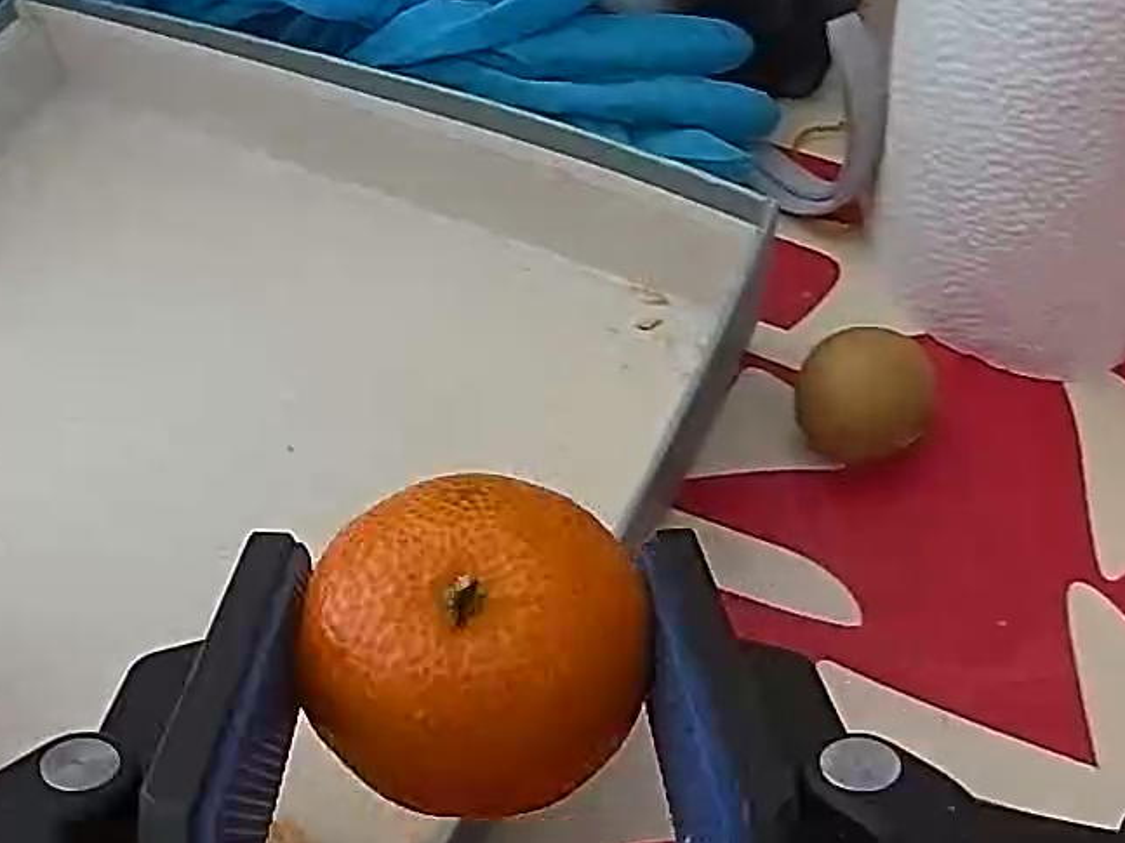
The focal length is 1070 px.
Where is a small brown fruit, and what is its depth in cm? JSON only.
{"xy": [861, 395], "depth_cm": 18.0}
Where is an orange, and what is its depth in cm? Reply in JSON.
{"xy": [475, 630], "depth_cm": 9.7}
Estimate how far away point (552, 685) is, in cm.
9.6
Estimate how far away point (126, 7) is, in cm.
24.8
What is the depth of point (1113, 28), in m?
0.138
